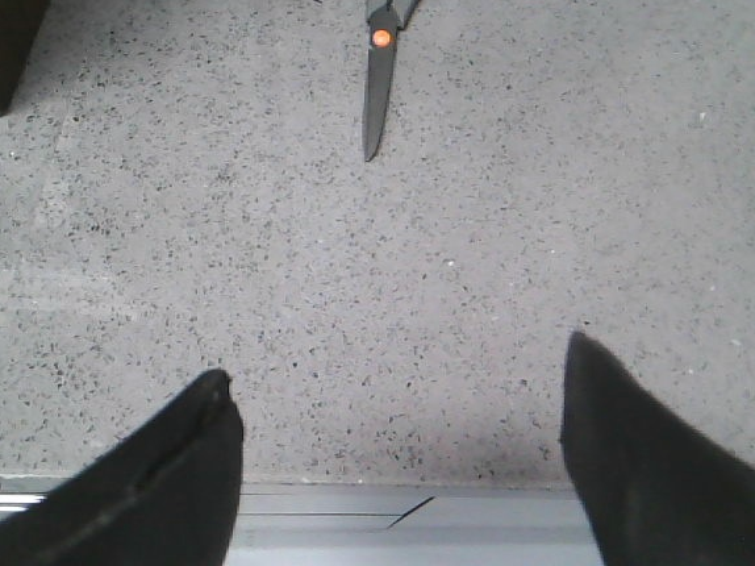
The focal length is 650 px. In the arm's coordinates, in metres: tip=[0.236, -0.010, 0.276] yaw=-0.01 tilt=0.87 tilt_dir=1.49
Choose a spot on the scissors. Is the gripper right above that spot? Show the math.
Scissors: pixel (387, 13)
Spot straight below the gripper: (376, 517)
Gap right in the image ≈ 0.006 m
Gap up in the image ≈ 0.269 m
Image right, in the arm's axes = (cos(yaw), sin(yaw)) = (cos(-0.01), sin(-0.01)) = (1.000, -0.010)
Image up, in the arm's axes = (-sin(yaw), cos(yaw)) = (0.010, 1.000)
Move = gap right × image right + gap up × image up = 0.006 × (1.000, -0.010) + 0.269 × (0.010, 1.000) = (0.009, 0.269) m
Goal = tip + move = (0.236, -0.010) + (0.009, 0.269) = (0.245, 0.259) m
Distance to move = √(0.009² + 0.269²) = 0.269 m
Lined up (within 0.02 m)? 0.269 ≥ 0.02, so no
